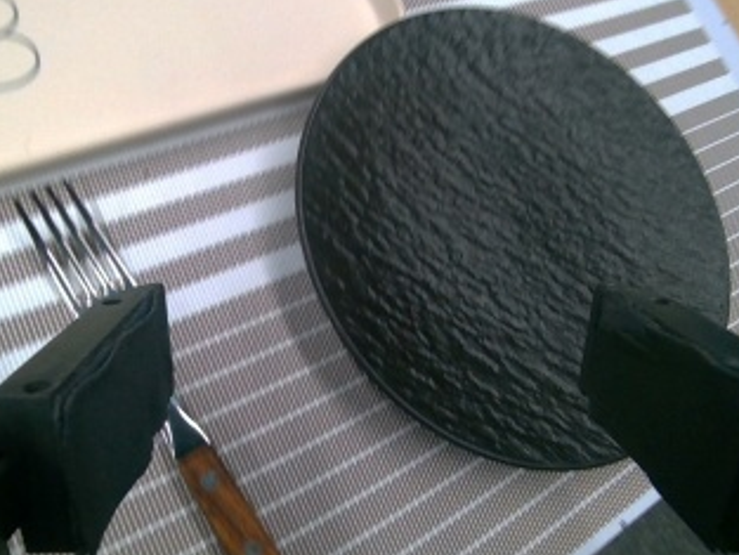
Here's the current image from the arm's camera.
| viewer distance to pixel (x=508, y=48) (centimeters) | 25.5 |
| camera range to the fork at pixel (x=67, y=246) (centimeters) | 18.0 |
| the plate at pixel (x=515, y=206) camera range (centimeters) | 24.2 |
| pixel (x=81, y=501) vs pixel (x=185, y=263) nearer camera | pixel (x=81, y=501) |
